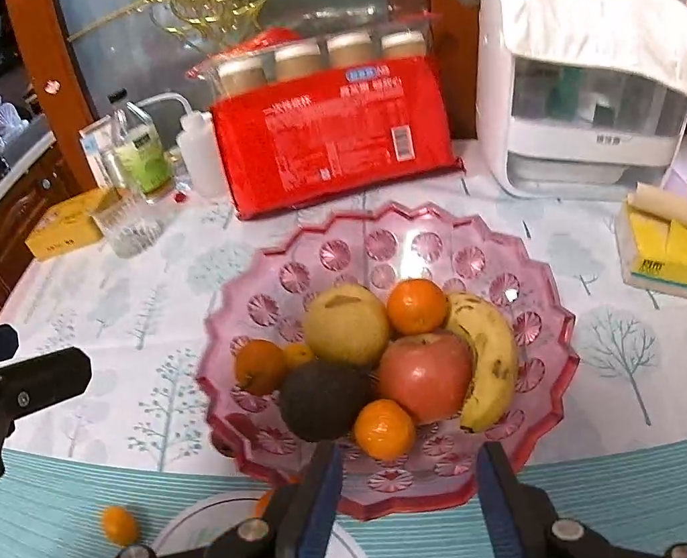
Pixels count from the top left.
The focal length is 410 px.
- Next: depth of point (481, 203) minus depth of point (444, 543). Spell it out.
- twenty-five centimetres
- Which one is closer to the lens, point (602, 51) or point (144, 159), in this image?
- point (602, 51)
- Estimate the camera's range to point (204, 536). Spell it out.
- twenty-six centimetres
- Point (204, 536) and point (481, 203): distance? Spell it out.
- forty-six centimetres
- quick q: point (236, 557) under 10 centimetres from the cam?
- yes
